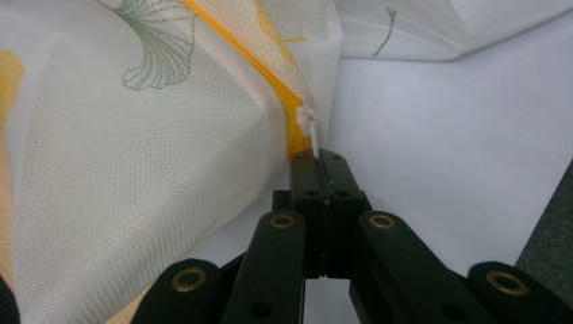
(1) At what distance from the camera does the orange zipper @ x=292, y=101 appear in centimeters? Round it. Answer in a sentence.
Solution: The image puts the orange zipper @ x=292, y=101 at a depth of 12 centimeters.
(2) How long would a straight line from the orange zipper @ x=292, y=101 to pixel x=299, y=164 be in centimeters? Round it. Answer in a sentence.
Solution: The distance separating the orange zipper @ x=292, y=101 and pixel x=299, y=164 is roughly 3 centimeters.
(3) Of pixel x=281, y=124 and pixel x=387, y=115, which is a longer way from the camera? Answer in a sentence.
Solution: In this photo, of pixel x=281, y=124 and pixel x=387, y=115, the more distant one is pixel x=387, y=115.
(4) Which one is closer to the lens, pixel x=272, y=111 or pixel x=316, y=188, in this image? Answer in a sentence.
Solution: Looking at pixel x=272, y=111 and pixel x=316, y=188, what sits nearer the lens is pixel x=316, y=188.
(5) Compute the depth of pixel x=464, y=258 in camera coordinates. (in centimeters) Round it. Answer in a sentence.
Solution: Seen from the camera, pixel x=464, y=258 lies at a depth of 13 centimeters.
